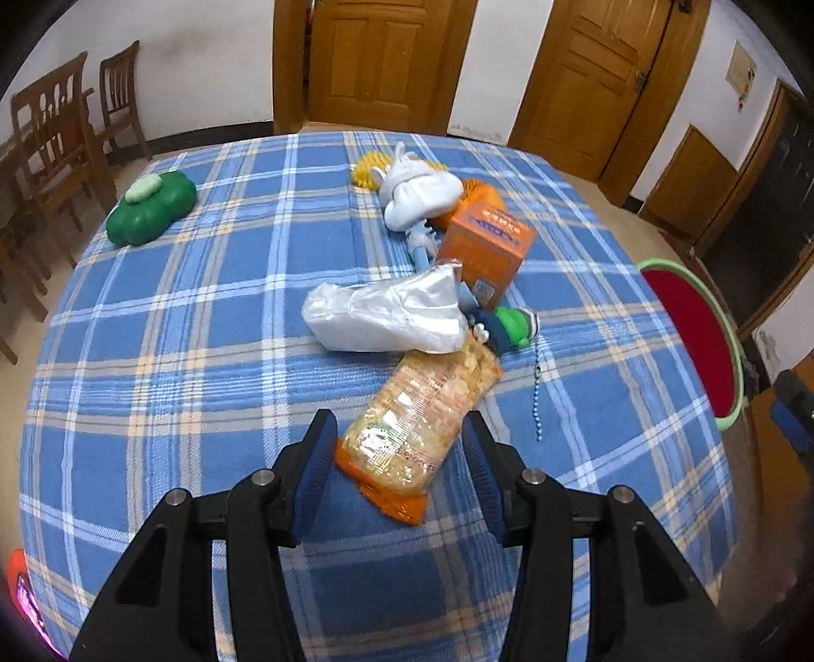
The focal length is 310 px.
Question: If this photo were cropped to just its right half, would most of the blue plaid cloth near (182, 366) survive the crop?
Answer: No.

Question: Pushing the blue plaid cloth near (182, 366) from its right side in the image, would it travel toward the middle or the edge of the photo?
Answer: The edge.

